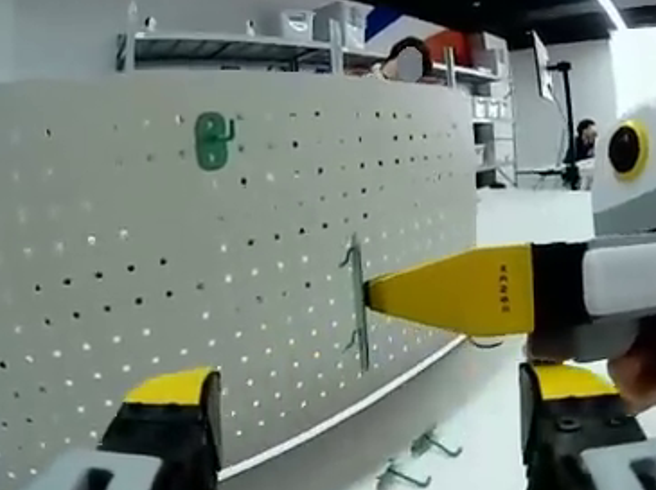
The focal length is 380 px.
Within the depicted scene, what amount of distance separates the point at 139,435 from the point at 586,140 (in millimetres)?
4855

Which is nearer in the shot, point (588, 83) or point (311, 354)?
point (311, 354)

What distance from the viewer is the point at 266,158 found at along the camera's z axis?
31.0 cm

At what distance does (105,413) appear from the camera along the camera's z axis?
0.823ft

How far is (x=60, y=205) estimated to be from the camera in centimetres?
21.5

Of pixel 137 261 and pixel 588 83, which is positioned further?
pixel 588 83

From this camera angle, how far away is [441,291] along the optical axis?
0.105m

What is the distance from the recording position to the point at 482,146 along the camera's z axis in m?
3.955

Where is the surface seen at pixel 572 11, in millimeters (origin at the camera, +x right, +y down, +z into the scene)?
(2998, -2820, 3312)

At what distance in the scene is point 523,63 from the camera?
4363 millimetres

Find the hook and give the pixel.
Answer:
(360, 302)

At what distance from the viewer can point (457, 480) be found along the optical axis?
0.971 feet

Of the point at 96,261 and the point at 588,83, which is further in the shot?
the point at 588,83

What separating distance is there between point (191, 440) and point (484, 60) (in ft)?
16.057

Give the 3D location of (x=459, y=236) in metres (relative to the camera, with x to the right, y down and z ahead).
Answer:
(0.179, -0.010, 0.500)

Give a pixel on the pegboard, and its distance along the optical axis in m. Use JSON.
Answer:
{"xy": [110, 277], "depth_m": 0.246}

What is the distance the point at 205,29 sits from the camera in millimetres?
2440

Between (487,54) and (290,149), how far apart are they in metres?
4.659

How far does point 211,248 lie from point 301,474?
0.785 ft
